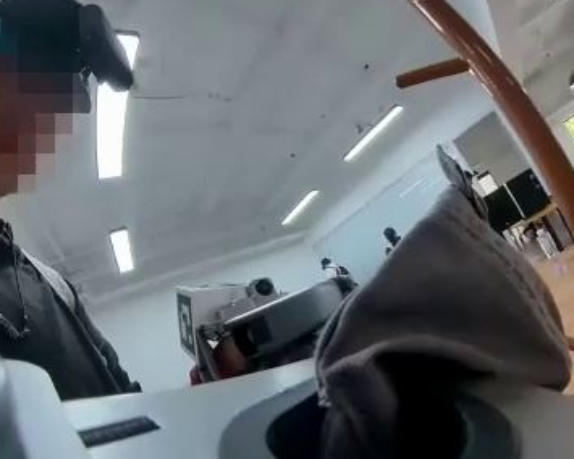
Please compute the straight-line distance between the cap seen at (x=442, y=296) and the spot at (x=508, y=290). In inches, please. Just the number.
1.2

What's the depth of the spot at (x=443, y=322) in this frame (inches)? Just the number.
2.9

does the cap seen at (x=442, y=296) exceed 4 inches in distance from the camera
no

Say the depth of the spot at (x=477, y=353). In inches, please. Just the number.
2.5

